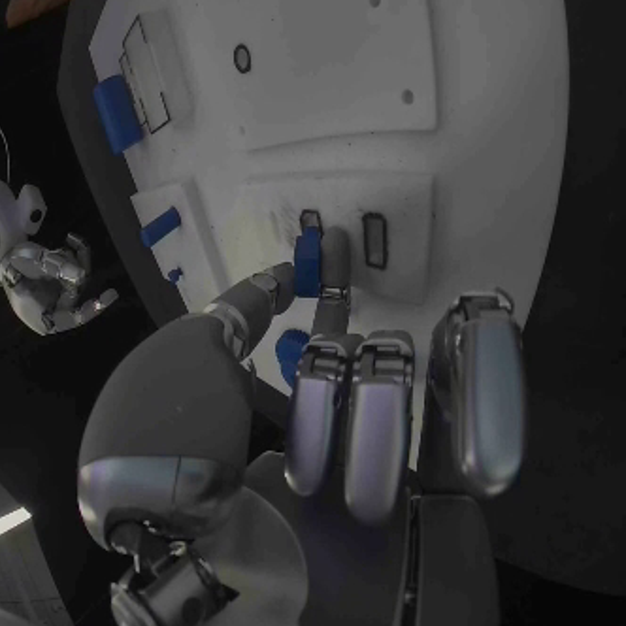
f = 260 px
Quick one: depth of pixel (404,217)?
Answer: about 4.1 inches
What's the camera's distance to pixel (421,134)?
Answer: about 3.5 inches
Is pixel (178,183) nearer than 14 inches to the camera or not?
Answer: yes
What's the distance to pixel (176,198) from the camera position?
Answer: about 7.7 inches
